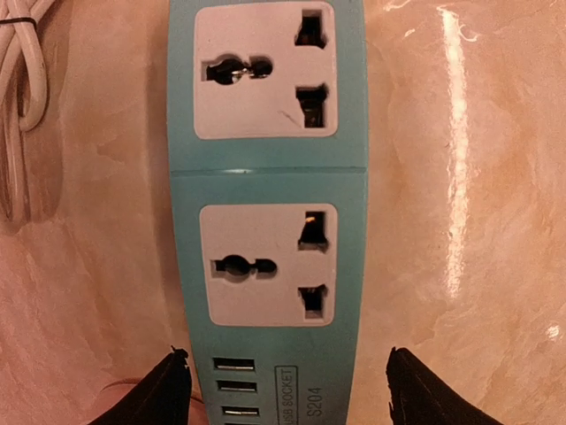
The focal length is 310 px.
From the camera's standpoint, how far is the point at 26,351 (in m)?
0.134

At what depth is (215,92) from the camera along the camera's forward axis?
67 mm

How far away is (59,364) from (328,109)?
189mm

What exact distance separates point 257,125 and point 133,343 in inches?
4.51

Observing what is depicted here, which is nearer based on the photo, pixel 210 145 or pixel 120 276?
pixel 210 145

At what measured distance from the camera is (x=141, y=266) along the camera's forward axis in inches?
4.50

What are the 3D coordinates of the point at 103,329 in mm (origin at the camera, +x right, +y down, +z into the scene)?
(-85, 55, 123)

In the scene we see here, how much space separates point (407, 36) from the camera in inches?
3.58

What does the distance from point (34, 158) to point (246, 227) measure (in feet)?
0.367

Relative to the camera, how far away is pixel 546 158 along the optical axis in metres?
0.096

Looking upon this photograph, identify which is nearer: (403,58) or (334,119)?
(334,119)

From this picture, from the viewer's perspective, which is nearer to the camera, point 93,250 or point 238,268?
point 238,268

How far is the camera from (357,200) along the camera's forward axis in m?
0.072

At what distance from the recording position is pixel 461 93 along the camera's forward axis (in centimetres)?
9.4

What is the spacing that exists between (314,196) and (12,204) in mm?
146

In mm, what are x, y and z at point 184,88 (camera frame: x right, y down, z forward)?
(-24, -29, 68)

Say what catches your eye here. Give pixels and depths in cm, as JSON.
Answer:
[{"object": "teal power strip", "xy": [269, 177], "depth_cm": 7.1}]

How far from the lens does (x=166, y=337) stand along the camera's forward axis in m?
0.121
